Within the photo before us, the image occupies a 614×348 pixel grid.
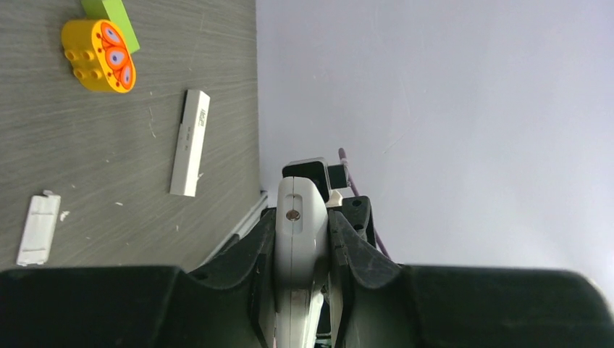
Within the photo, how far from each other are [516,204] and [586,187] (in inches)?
5.70

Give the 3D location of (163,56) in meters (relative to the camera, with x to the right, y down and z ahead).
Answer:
(-0.184, -0.151, 0.398)

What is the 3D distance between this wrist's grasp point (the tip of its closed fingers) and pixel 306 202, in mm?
29

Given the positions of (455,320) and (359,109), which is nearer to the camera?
(455,320)

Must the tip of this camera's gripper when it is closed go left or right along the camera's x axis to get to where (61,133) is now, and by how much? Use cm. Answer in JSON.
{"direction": "left", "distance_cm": 21.3}

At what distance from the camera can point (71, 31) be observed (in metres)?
0.263

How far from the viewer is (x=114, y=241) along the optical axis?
1.126ft

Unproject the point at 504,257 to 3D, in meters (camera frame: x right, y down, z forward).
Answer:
(0.498, 0.208, 0.783)

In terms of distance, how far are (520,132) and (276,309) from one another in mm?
762

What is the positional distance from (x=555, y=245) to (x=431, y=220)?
29.8 centimetres

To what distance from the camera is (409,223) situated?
798 mm

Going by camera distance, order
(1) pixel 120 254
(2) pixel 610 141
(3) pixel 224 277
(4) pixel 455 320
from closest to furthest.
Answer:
(4) pixel 455 320 → (3) pixel 224 277 → (1) pixel 120 254 → (2) pixel 610 141

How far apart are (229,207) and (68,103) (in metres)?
0.382

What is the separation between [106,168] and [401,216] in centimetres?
66.1

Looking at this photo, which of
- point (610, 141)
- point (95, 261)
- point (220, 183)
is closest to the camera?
point (95, 261)

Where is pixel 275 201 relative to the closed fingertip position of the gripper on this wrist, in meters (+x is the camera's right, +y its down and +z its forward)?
(-0.085, 0.055, 0.722)

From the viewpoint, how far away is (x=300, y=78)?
0.729 m

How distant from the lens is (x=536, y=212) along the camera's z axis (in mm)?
734

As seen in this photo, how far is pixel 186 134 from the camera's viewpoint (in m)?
0.440

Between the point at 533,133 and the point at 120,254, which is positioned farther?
the point at 533,133

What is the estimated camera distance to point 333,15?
2.222 ft

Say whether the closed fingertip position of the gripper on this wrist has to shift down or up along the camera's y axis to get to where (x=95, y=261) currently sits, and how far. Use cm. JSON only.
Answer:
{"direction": "down", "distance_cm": 7.1}

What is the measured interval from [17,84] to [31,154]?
0.055 metres

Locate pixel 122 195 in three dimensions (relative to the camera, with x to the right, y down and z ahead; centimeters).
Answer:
(-20.8, 2.3, 34.9)

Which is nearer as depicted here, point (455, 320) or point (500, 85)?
point (455, 320)

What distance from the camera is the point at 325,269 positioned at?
4.51 inches

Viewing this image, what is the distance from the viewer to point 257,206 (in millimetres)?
801
